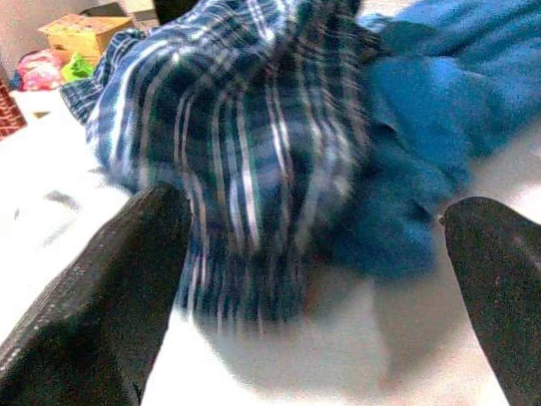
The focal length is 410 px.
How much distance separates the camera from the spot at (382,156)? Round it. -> 7 in
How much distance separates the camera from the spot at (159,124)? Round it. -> 6 in
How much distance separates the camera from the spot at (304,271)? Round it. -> 6 in
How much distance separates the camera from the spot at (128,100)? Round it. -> 6 in
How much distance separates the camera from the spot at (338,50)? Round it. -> 8 in
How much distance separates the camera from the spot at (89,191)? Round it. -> 11 in
